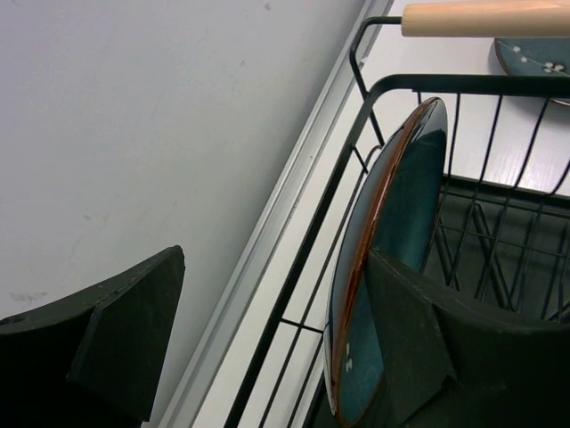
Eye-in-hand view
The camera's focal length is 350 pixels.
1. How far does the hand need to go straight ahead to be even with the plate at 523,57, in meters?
Approximately 0.315 meters
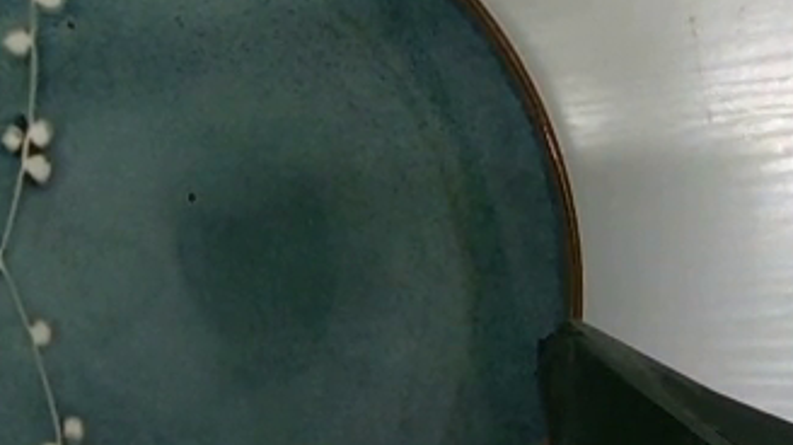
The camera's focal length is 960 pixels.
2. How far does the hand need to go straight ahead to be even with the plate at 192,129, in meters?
Approximately 0.102 meters
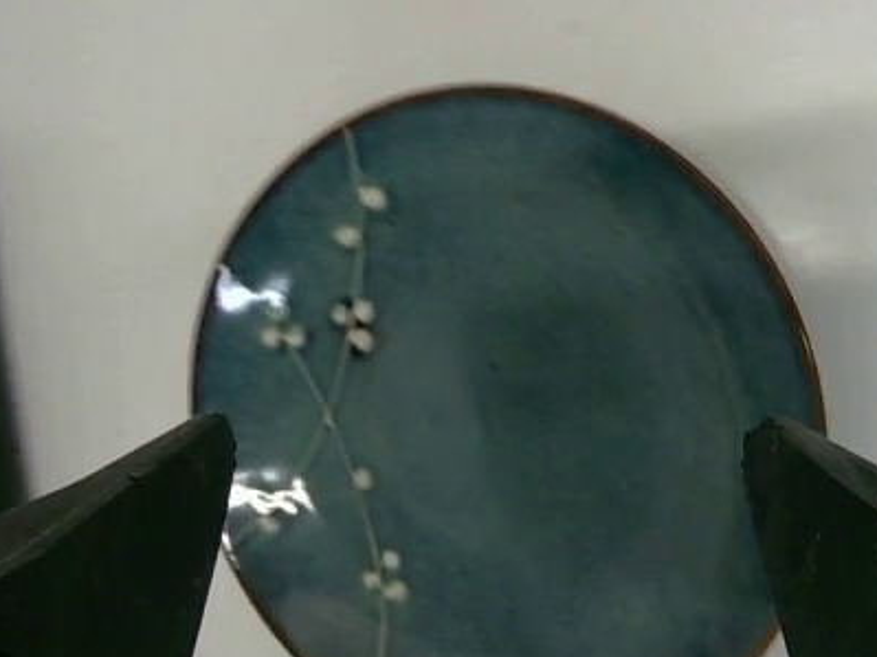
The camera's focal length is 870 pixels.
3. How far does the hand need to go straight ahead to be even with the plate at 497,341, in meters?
Approximately 0.093 meters
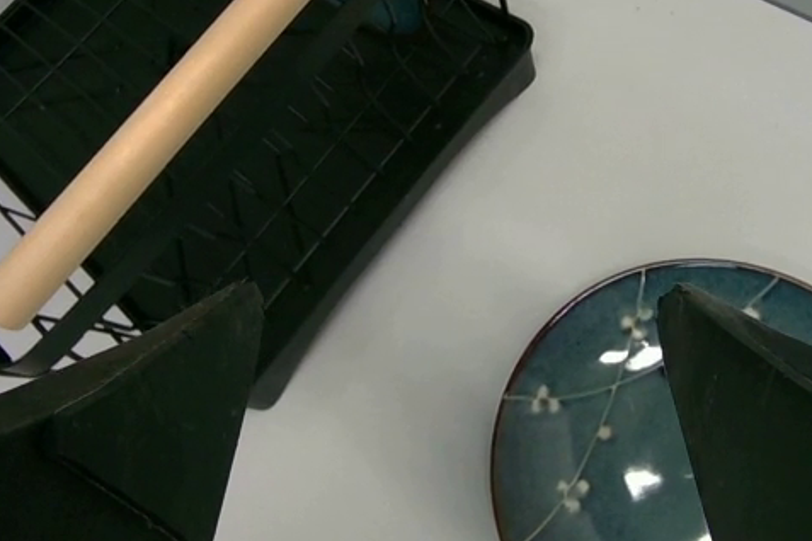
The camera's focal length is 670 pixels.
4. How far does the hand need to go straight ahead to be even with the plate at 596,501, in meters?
Approximately 0.025 meters
